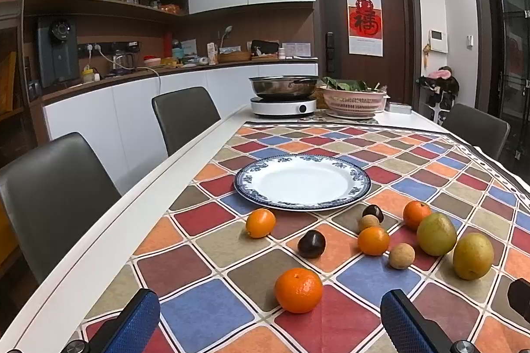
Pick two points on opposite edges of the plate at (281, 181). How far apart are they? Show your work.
Physical size ≈ 21.6 cm
Edge pixels: (234, 182), (370, 182)
Apparent size = 370 - 234 = 136 px
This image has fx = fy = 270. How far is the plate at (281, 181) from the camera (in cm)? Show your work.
Distance = focal length × physical size / apparent size = 270 × 21.6 / 136 = 42.9 cm
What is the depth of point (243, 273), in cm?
26.5
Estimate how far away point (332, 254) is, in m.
0.281
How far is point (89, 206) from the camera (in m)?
0.678
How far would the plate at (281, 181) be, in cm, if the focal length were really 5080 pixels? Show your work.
Distance = focal length × physical size / apparent size = 5080 × 21.6 / 136 = 806.8 cm
